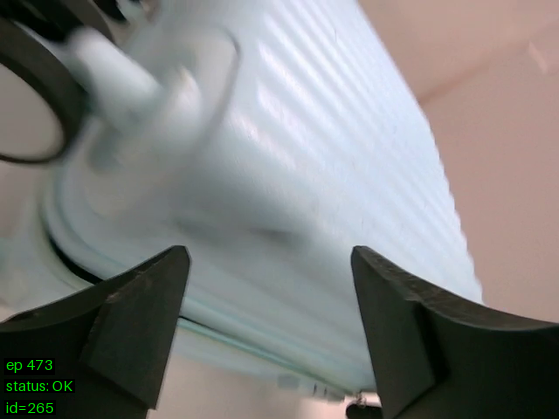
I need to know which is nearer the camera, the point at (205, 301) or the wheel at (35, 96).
The wheel at (35, 96) is nearer.
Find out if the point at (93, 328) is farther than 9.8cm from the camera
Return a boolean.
false
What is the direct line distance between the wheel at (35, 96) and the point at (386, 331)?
They're about 13.3cm apart.
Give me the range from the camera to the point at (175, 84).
Roughly 13.5cm from the viewpoint.
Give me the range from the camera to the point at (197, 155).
About 13.5cm.
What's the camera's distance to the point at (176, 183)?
I'd say 13.7cm.
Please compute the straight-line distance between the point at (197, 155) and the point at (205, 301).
Looks like 11.4cm.
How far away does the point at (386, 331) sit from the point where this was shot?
It's about 10.4cm away.
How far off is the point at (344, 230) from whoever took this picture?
The depth is 18.7cm.
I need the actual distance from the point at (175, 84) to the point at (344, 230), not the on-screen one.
Roughly 11.0cm in a straight line.
